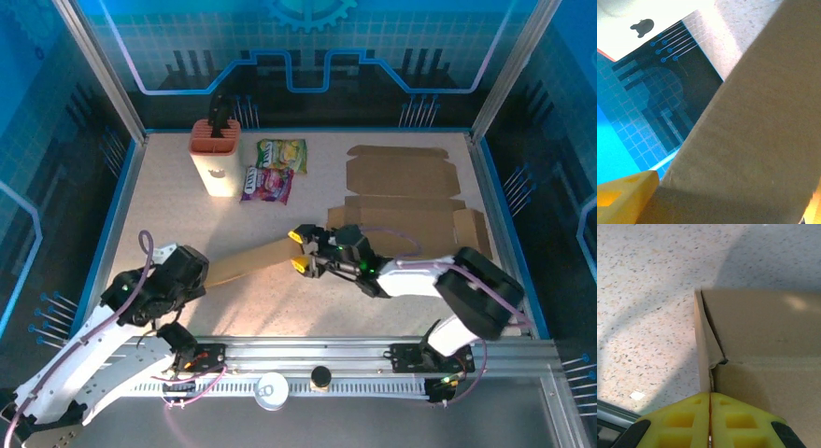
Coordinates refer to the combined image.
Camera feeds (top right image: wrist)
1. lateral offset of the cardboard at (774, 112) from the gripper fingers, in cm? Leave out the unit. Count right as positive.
+2.0
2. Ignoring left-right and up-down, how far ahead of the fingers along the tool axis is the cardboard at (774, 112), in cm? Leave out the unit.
0.6
